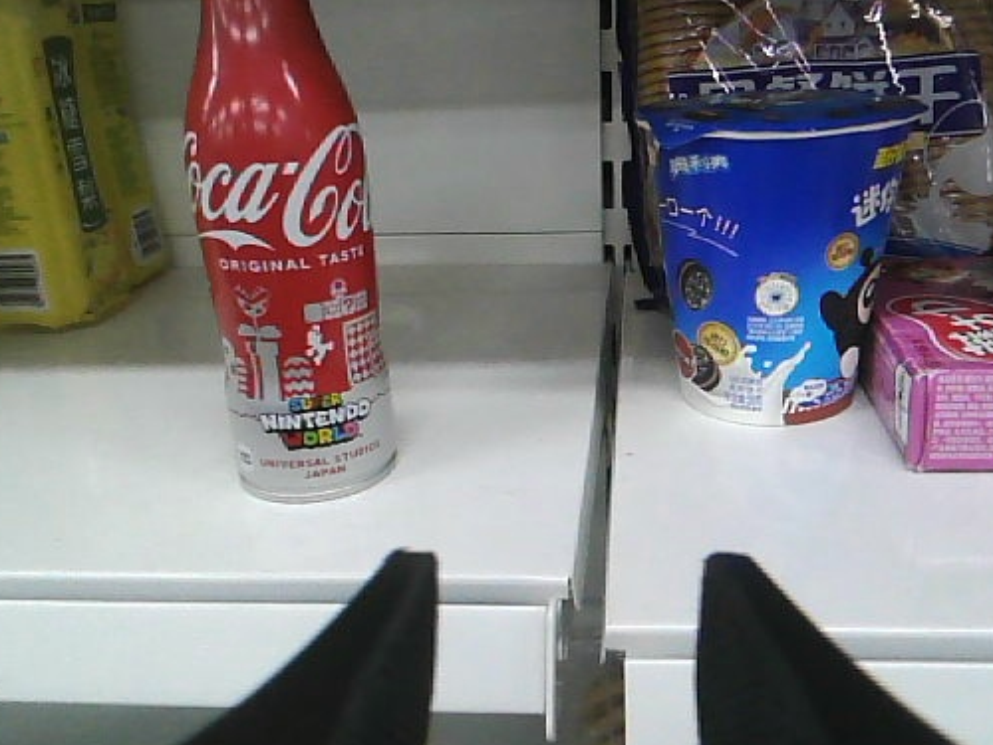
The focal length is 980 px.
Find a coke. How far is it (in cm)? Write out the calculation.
Position in the image: (277, 159)
Opposite edges: (196, 227), (367, 200)
Apparent size = sqrt((367 - 196)^2 + (227 - 200)^2) = 173 px
True size ≈ 4.9 cm
Depth = focal length * true size / apparent size = 980 * 4.9 / 173 = 27.8 cm
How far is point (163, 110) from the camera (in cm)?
56.7
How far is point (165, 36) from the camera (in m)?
0.55
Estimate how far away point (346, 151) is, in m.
0.29
